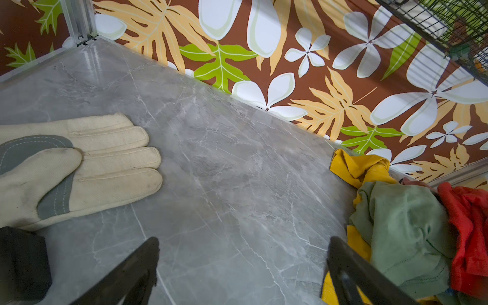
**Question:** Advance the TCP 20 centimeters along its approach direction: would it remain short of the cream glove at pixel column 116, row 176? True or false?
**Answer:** false

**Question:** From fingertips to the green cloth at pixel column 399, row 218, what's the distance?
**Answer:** ~33.0 centimeters

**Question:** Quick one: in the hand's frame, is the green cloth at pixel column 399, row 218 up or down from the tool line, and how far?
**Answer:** down by 13.6 centimeters

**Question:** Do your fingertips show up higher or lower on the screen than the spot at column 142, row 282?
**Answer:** higher

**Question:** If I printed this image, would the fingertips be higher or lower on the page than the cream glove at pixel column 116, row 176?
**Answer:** lower

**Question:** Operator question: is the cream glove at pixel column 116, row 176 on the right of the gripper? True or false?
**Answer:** false

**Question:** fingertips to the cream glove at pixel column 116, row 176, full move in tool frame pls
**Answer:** left by 16.1 centimeters, down by 3.8 centimeters and forward by 12.3 centimeters

